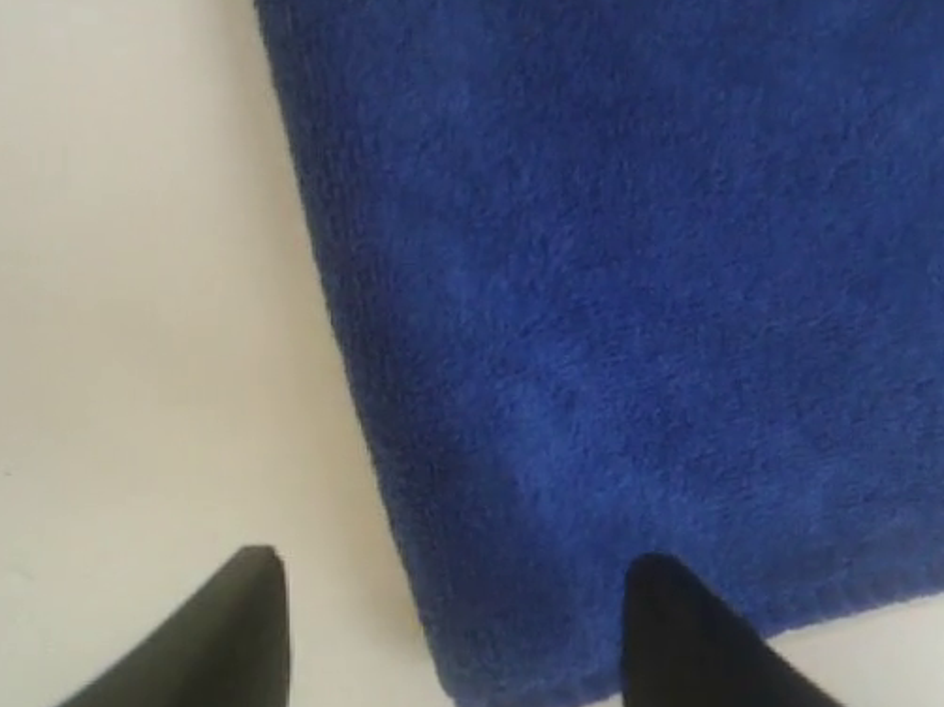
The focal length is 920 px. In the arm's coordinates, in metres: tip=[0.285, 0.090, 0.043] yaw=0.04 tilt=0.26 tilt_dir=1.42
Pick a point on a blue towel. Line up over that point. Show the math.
Blue towel: at (691, 245)
Where the gripper would land: (441, 551)
Gap right in the picture ≈ 0.040 m
Gap up in the picture ≈ 0.050 m
Picture right, in the arm's axes = (cos(yaw), sin(yaw)) = (cos(0.04), sin(0.04)) = (0.999, 0.040)
Picture up, in the arm's axes = (-sin(yaw), cos(yaw)) = (-0.040, 0.999)
Move = gap right * picture right + gap up * picture up = 0.040 * (0.999, 0.040) + 0.050 * (-0.040, 0.999) = (0.038, 0.052) m
Target = tip + move = (0.285, 0.090) + (0.038, 0.052) = (0.323, 0.142) m
Length of the move = sqrt(0.038^2 + 0.052^2) = 0.064 m
Already lined up (within 0.02 m)? 0.064 >= 0.02, so no
